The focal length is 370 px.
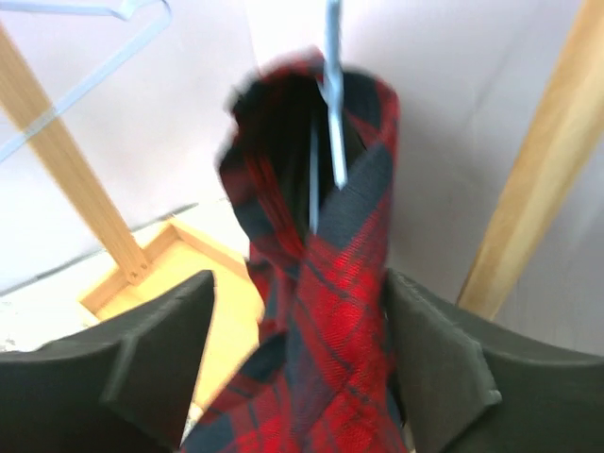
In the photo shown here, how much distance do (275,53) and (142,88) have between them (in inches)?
9.24

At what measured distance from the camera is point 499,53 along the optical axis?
23.0cm

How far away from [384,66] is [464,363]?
1.045ft

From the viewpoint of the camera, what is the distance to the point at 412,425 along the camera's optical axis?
0.372 ft

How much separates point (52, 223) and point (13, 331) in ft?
0.663

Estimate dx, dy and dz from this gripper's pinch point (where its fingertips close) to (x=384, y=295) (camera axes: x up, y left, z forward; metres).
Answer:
(-0.006, -0.033, -0.005)

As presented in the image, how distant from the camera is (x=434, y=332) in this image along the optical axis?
0.095 meters

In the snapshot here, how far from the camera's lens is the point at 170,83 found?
639mm

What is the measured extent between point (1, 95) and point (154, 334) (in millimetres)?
466

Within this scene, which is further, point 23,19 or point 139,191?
point 139,191

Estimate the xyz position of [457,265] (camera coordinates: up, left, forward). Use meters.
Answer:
(-0.035, -0.157, 0.374)

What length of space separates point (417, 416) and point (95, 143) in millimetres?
710

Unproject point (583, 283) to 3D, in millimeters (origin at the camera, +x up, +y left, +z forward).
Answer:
(-38, -203, 264)

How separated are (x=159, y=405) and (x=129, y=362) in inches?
0.90

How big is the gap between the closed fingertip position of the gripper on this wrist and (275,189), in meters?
0.179

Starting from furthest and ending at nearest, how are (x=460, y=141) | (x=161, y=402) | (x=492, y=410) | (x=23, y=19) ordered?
1. (x=23, y=19)
2. (x=460, y=141)
3. (x=161, y=402)
4. (x=492, y=410)

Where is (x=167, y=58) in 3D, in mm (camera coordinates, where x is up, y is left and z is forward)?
(286, 224, 610)

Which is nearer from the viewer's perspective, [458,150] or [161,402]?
[161,402]

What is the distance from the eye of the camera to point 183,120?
2.271ft

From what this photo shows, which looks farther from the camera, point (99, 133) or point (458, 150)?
point (99, 133)

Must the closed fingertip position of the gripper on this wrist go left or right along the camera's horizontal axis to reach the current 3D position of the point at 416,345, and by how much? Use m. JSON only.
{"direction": "right", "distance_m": 0.035}

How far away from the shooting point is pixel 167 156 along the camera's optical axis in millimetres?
728

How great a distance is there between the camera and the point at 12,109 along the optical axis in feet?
1.371

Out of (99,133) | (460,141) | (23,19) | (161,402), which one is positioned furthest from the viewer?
(99,133)

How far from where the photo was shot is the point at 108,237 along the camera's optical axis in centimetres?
58.9

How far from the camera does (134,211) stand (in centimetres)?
78.1

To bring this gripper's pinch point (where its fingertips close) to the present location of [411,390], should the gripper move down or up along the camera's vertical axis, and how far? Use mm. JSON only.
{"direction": "down", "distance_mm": 31}
